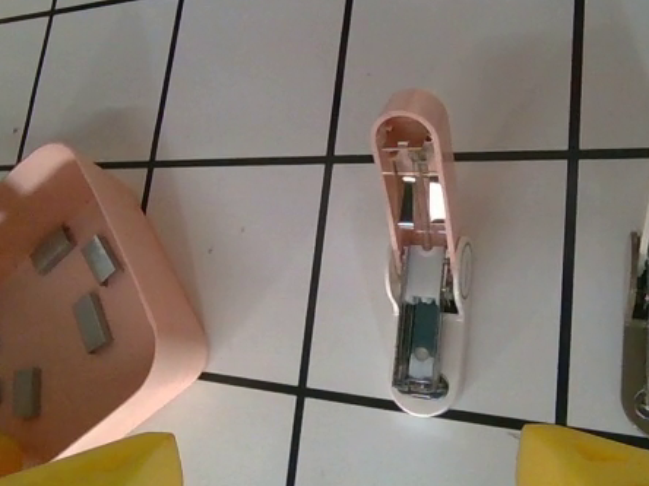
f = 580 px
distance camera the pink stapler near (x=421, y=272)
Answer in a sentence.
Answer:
The camera depth at the pink stapler near (x=421, y=272) is 205 mm.
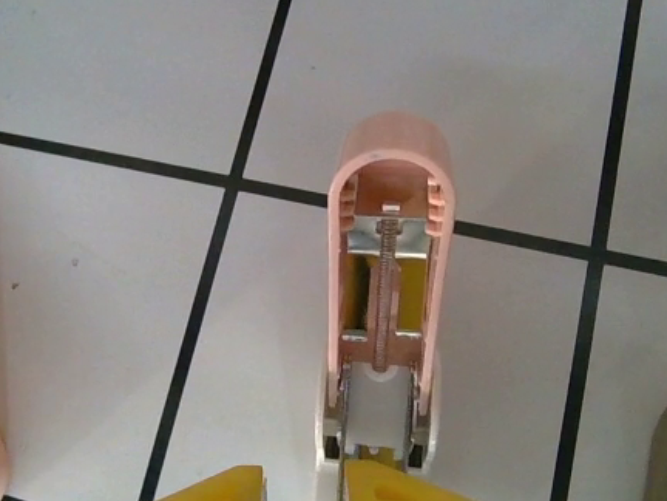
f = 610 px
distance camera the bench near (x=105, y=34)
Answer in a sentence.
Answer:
The camera depth at the bench near (x=105, y=34) is 189 mm.
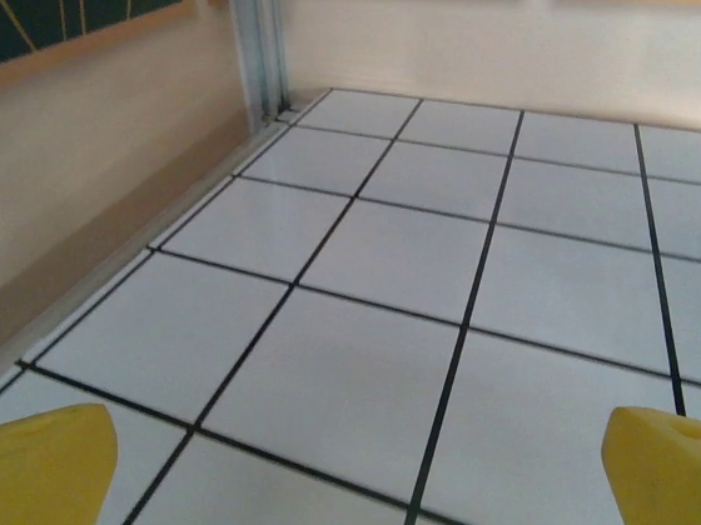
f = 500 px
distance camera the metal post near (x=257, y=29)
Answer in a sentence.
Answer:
The camera depth at the metal post near (x=257, y=29) is 494 mm.
